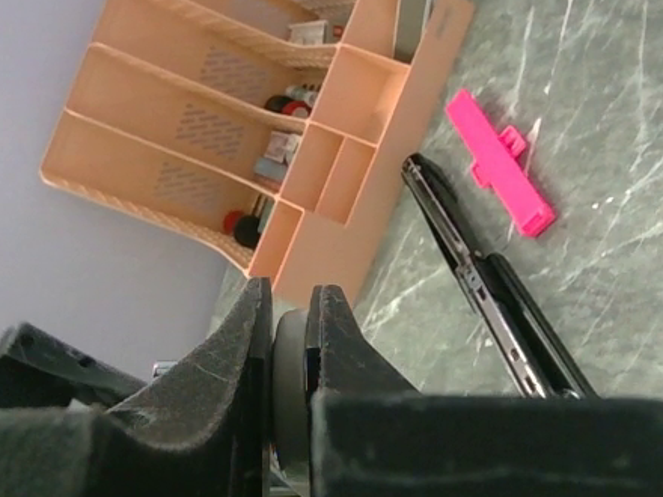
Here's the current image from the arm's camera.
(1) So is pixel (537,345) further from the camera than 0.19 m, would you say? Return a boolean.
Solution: True
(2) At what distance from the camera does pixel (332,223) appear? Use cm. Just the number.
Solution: 60
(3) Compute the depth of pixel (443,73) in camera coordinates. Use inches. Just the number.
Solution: 24
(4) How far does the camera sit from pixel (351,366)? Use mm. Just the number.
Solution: 93
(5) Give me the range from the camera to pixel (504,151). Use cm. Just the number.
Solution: 50
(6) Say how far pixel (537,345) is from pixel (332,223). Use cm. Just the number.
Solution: 23
